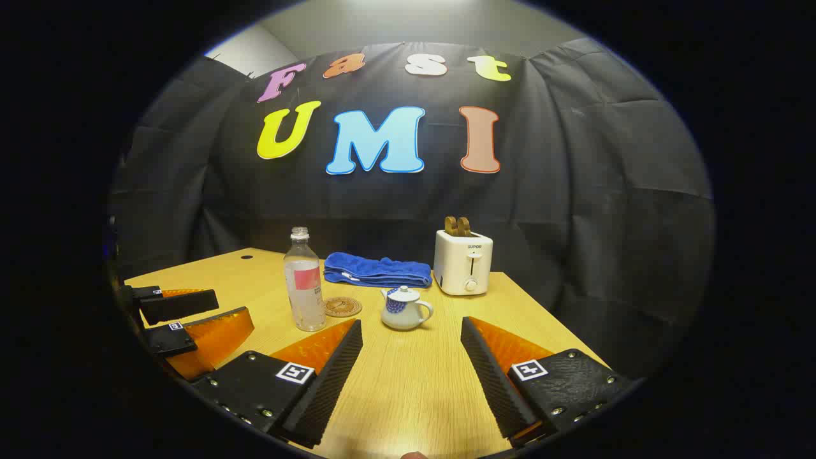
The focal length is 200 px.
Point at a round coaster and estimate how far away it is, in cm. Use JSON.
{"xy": [344, 306], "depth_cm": 40.8}
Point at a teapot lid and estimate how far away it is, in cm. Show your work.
Location: (400, 294)
Opposite edges: (387, 293), (419, 293)
Size in pixels = 419 - 387 = 32 px
Actual size ≈ 5.8 cm
Distance = focal length × actual size / size in pixels = 200 × 5.8 / 32 = 36.2 cm
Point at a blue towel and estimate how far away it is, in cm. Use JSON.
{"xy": [352, 269], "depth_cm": 58.4}
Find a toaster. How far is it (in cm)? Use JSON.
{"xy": [463, 254], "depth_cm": 46.6}
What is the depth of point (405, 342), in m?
0.307
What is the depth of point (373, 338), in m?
0.311
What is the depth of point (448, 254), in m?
0.485
